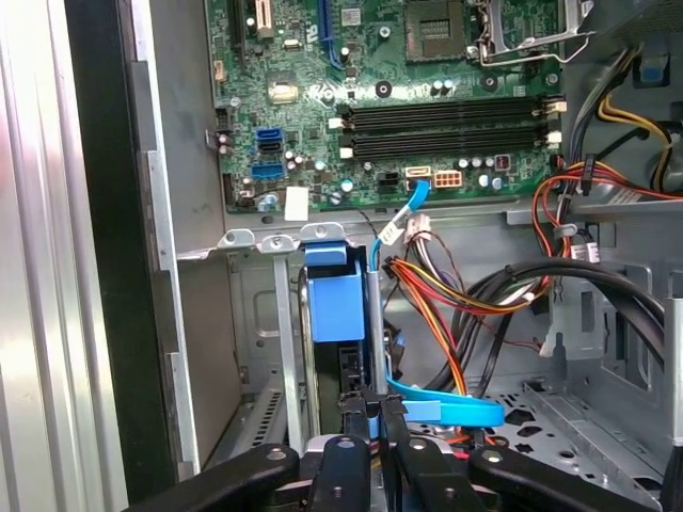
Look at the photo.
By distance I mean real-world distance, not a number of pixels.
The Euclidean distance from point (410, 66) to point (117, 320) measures 25.5 cm.
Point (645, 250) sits 22.9 cm from the camera.
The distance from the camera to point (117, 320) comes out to 15.7 cm.
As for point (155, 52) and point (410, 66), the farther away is point (410, 66).
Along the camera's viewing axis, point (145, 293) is 15.7 cm out.
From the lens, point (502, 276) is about 27.4 cm away.
